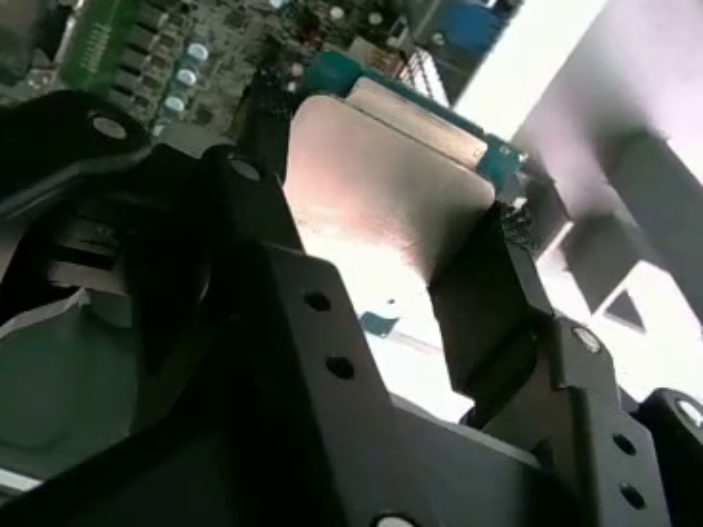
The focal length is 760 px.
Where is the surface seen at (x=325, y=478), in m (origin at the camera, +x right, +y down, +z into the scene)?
(-0.002, 0.018, 0.066)

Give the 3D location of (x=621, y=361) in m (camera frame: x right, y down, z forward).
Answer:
(0.157, 0.057, 0.451)

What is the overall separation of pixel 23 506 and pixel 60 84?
0.29 metres

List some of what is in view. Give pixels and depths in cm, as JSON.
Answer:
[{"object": "cpu", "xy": [371, 207], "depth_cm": 13.9}]

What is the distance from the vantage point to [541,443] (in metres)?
0.10

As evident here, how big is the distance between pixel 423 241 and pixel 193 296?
56 millimetres

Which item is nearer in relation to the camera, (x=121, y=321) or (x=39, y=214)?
(x=39, y=214)

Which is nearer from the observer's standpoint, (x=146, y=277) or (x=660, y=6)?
(x=146, y=277)

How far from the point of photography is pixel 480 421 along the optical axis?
0.413 ft

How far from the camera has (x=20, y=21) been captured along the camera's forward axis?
30.4cm

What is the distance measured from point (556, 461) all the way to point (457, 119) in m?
0.07

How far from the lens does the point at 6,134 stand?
0.09 metres

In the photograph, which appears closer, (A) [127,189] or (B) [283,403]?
(B) [283,403]

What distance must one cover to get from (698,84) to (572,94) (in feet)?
0.19

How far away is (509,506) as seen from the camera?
8.3 cm

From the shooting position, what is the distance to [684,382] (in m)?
0.46

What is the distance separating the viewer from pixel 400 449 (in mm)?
73

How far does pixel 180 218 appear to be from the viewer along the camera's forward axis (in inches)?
4.11
